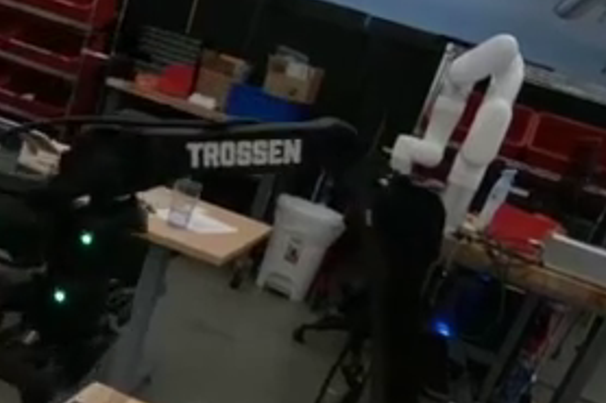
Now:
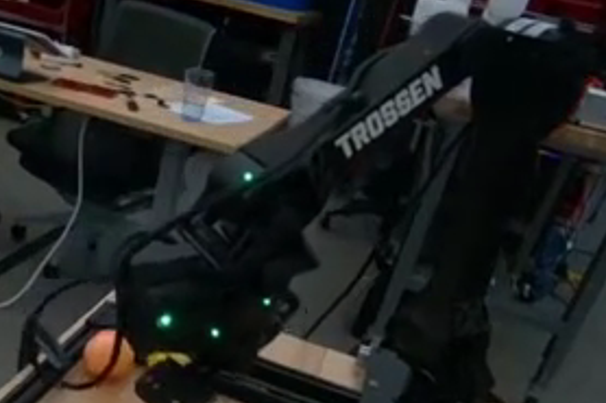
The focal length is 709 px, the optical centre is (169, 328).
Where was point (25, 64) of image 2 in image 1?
[21, 158]
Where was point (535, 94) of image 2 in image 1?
moved
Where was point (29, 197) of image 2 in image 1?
hidden
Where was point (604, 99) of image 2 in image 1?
[566, 244]
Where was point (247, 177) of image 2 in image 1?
moved
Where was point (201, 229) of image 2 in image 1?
moved
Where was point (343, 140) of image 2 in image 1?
moved
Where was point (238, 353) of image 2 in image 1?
out of view
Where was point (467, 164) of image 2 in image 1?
moved
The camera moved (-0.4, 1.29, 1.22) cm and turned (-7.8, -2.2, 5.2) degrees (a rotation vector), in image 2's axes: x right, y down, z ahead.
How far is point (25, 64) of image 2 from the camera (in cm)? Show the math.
Same point in image 1: (21, 158)
Lens distortion: small
Without the rotation = (21, 158) rotated by (7.8, 2.2, -5.2) degrees = (24, 67)
Parallax in y = 67 - 64 = 3 px, too small to triangulate
Depth by eye ≈ 228.7 cm
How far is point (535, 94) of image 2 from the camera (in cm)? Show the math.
Same point in image 1: it moved, so can't triangulate
Depth by eye ≈ 52.0 cm
